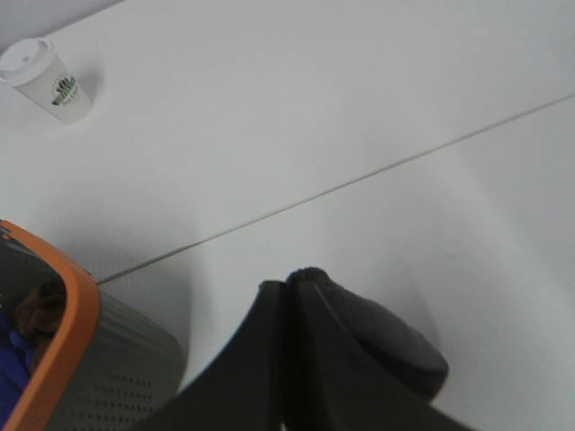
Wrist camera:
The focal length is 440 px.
In camera coordinates, the spot at (446, 280) has a depth of 43.5 centimeters.
In camera coordinates, the spot at (17, 132) has a depth of 77.2 centimeters.
In camera coordinates, the spot at (476, 411) has a depth of 37.4 centimeters.
In camera coordinates, the spot at (466, 91) has a depth of 54.3 centimeters.
In camera coordinates, the spot at (75, 365) has a depth of 31.4 centimeters.
In camera coordinates, the spot at (216, 403) has a depth of 6.5 centimeters.
In camera coordinates, the spot at (247, 78) has a depth of 67.0 centimeters.
The 3D distance between the spot at (75, 365) and the spot at (446, 280) comes to 32.9 centimeters.
